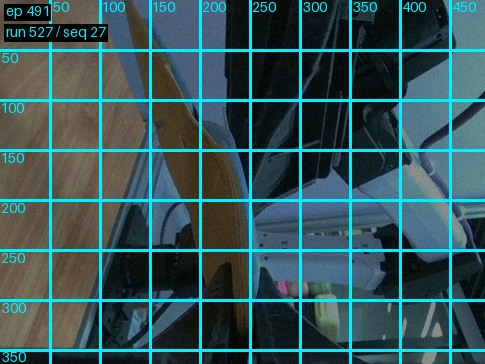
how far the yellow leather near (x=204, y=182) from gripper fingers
36 mm
